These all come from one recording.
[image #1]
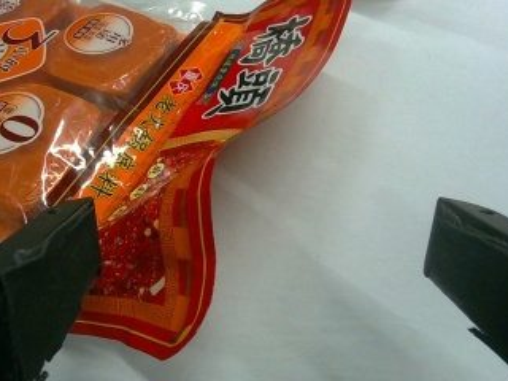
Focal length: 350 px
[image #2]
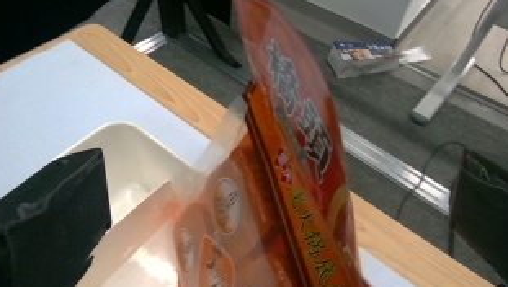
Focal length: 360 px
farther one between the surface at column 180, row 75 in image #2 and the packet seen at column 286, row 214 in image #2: The surface at column 180, row 75 in image #2
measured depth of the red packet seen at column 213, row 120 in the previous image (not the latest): 147 mm
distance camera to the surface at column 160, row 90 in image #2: 494 mm
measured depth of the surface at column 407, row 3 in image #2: 1425 mm
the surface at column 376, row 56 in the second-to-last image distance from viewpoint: 209 mm
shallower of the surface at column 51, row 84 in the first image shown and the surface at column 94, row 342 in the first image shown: The surface at column 94, row 342 in the first image shown
